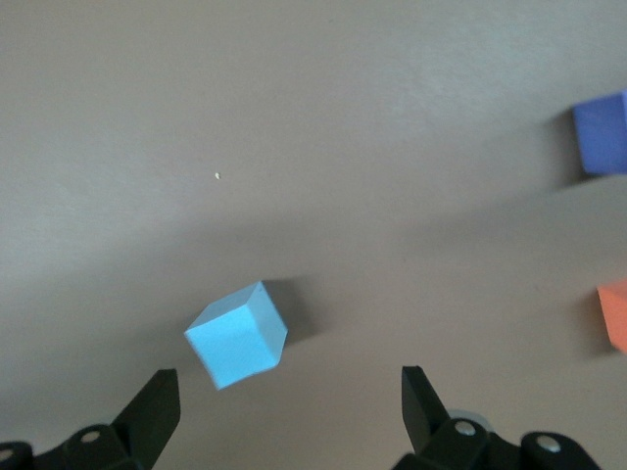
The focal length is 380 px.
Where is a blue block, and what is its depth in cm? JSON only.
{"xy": [238, 335], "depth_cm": 31.2}
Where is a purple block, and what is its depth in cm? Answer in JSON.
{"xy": [602, 134], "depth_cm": 28.5}
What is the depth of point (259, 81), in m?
0.329
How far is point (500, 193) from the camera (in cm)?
33.4
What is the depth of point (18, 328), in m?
0.388
